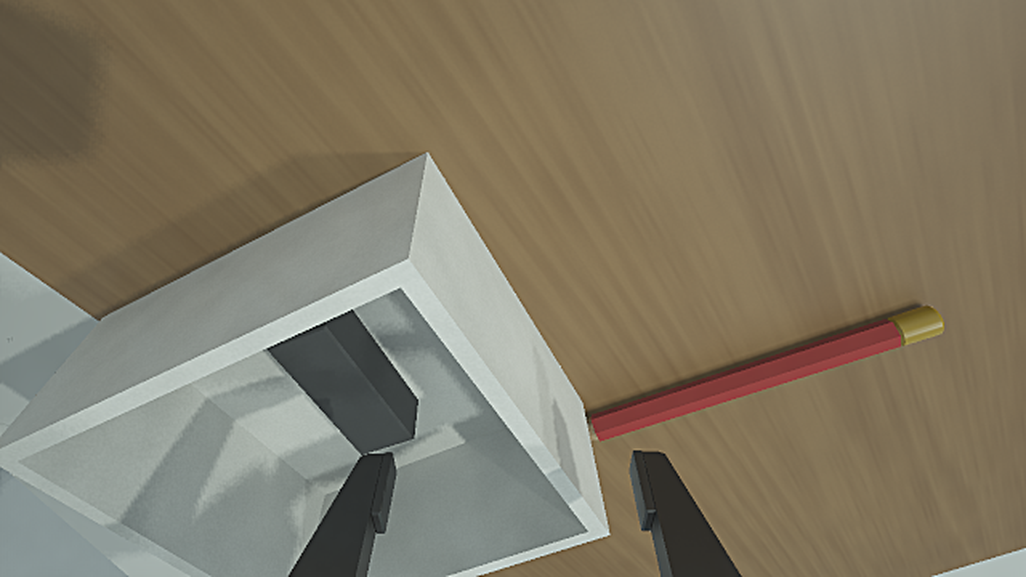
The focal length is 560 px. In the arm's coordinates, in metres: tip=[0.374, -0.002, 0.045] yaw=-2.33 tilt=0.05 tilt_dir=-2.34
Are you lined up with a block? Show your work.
Block: pixel (351, 382)
Spot straight below the gripper: (504, 330)
Gap right in the picture ≈ -0.047 m
Gap up in the picture ≈ -0.002 m
Picture right, in the arm's axes = (cos(yaw), sin(yaw)) = (cos(-2.33), sin(-2.33)) = (-0.688, -0.725)
Picture up, in the arm's axes = (-sin(yaw), cos(yaw)) = (0.725, -0.688)
Move = gap right × picture right + gap up × picture up = -0.047 × (-0.688, -0.725) + (-0.002) × (0.725, -0.688) = (0.031, 0.035) m
Goal = tip + move = (0.374, -0.002) + (0.031, 0.035) = (0.405, 0.033) m
Length of the move = √(0.031² + 0.035²) = 0.047 m
Lined up (within 0.02 m)? 0.047 ≥ 0.02, so no
